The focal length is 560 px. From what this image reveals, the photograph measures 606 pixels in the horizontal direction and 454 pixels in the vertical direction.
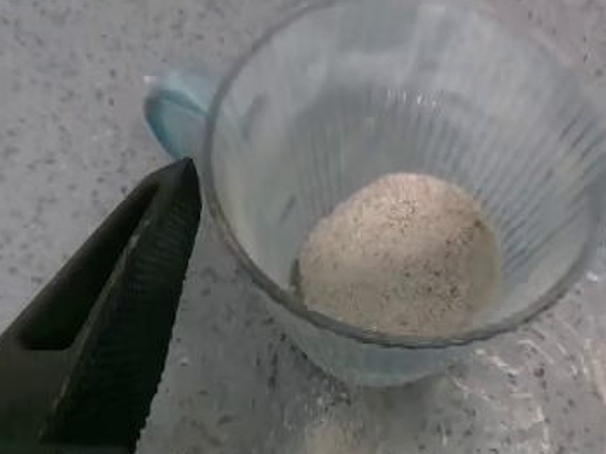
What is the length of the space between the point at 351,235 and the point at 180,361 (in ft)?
0.26

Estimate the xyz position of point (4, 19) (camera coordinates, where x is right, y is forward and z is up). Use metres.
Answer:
(-0.142, 0.275, 0.099)

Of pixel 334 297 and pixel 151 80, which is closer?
pixel 334 297

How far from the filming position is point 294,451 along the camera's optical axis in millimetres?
191

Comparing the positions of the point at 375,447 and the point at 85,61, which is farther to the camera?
the point at 85,61

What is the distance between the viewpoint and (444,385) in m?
0.20

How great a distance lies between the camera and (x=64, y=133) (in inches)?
9.71

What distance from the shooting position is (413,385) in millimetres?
196

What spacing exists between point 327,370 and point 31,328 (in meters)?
0.13

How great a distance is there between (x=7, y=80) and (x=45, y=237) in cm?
8.4

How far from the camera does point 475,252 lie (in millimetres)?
211

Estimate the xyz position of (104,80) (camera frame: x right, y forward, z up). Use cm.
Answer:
(-8.9, 25.7, 6.6)

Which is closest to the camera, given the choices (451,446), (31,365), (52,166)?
(31,365)

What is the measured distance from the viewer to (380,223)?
22.0 centimetres

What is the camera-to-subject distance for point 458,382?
7.68 inches

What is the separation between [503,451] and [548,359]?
0.04 m

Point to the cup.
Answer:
[404,102]

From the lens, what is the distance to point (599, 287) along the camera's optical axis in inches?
8.08
